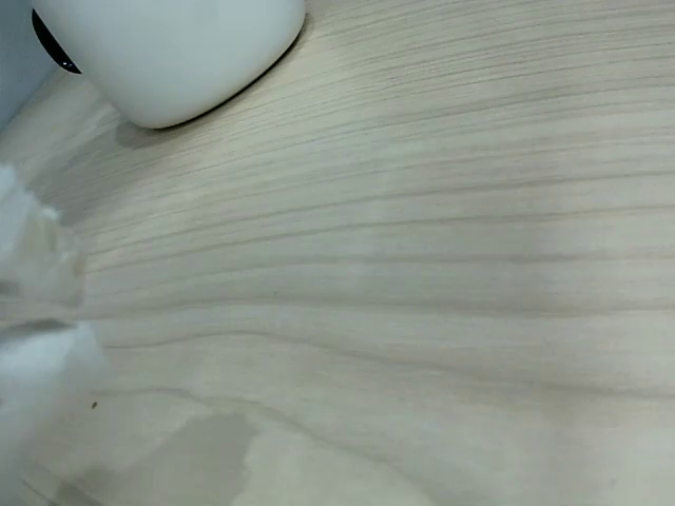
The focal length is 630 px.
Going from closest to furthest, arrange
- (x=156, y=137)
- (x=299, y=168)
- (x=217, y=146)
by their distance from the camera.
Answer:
(x=299, y=168)
(x=217, y=146)
(x=156, y=137)

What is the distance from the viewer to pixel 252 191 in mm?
142

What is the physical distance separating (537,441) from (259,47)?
146 mm

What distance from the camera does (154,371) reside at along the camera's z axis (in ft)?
0.381

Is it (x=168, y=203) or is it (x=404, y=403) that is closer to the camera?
(x=404, y=403)

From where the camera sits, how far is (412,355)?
0.091 metres

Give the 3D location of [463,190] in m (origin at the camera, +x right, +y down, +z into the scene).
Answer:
(0.017, -0.014, 0.109)

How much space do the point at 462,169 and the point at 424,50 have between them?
54 millimetres

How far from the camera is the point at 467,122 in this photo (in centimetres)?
12.2

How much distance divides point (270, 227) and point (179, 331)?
29 mm

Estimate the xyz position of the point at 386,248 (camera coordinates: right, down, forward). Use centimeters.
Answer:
(0.3, -0.3, 10.9)

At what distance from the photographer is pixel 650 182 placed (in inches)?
3.57

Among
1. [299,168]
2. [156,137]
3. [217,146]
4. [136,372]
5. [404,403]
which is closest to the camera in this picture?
[404,403]

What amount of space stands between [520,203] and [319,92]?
8.0cm

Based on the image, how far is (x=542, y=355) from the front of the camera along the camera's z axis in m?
0.081

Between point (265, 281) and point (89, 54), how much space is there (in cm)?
10.0

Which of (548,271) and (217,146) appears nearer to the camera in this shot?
(548,271)

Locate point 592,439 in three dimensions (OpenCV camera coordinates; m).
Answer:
(0.028, 0.021, 0.069)

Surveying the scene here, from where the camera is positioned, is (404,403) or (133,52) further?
(133,52)

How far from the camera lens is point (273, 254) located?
12.3cm

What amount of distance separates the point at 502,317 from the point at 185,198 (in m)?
0.099

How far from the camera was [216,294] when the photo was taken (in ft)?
0.402

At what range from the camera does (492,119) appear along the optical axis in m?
0.120
